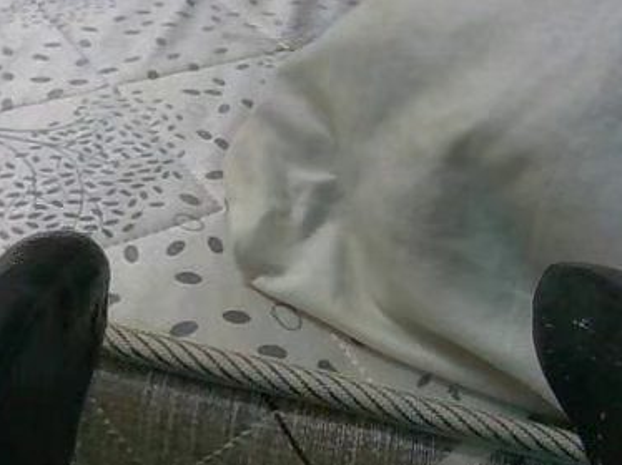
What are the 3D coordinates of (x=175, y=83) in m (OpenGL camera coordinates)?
(-0.064, 0.070, -0.318)

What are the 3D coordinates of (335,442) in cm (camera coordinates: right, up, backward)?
(0.7, -6.1, -19.8)

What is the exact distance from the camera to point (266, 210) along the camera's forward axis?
22.3 centimetres

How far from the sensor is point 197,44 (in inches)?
13.87

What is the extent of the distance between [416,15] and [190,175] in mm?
112

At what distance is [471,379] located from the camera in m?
0.196

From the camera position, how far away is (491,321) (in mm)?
188

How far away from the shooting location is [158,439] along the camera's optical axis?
7.93 inches

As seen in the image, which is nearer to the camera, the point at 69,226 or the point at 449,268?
the point at 449,268

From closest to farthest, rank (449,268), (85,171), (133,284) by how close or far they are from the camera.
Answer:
(449,268), (133,284), (85,171)

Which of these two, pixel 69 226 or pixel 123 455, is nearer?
pixel 123 455

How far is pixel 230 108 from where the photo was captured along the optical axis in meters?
0.307

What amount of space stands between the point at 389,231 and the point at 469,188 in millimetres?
30

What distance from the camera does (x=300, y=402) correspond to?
199mm

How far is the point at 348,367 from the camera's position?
0.672 feet

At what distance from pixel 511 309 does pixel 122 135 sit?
176mm

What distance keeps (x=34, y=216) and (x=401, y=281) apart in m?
0.132

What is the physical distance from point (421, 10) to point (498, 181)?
5.6 cm

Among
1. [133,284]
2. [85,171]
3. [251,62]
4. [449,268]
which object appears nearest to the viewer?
[449,268]

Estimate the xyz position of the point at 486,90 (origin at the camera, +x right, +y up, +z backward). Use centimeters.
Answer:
(4.5, 3.6, -17.6)

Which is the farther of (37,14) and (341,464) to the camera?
(37,14)

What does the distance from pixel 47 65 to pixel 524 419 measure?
0.260m

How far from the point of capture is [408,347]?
202 mm
